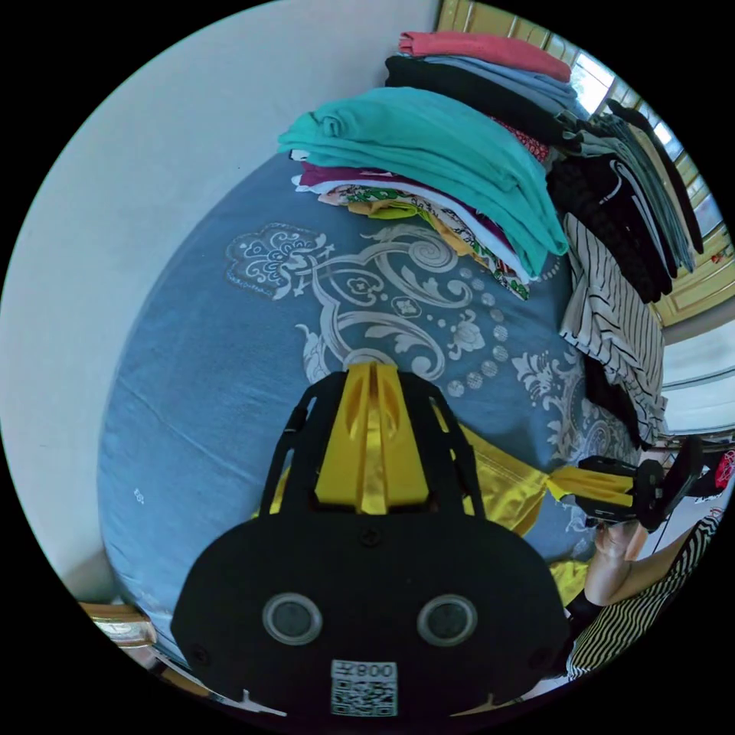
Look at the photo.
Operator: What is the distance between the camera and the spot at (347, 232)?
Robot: 10.3 in
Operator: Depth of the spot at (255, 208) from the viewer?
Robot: 10.3 in
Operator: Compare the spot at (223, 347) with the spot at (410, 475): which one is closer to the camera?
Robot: the spot at (410, 475)
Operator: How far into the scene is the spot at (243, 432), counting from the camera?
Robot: 8.7 in
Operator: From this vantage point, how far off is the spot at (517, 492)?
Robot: 8.6 in
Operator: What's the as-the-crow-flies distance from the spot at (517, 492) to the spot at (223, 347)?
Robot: 16.9 in
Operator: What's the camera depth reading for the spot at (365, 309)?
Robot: 9.8 in
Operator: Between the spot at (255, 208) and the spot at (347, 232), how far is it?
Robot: 6.9 in
